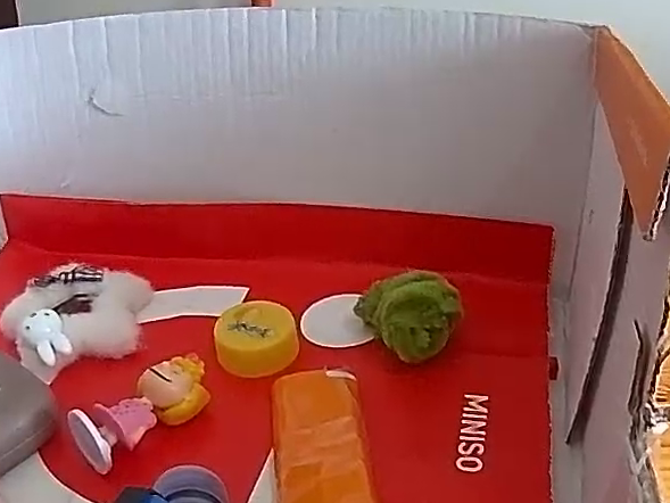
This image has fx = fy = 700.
Question: Filling the blank in 'the yellow lid is to the ___ of the green fuzzy ball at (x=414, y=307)', which word makes it true, left or right?
Answer: left

Question: To list the green fuzzy ball after the yellow lid when naming things across the image from one edge to the other, which edge, right or left, do you begin at?
Answer: left

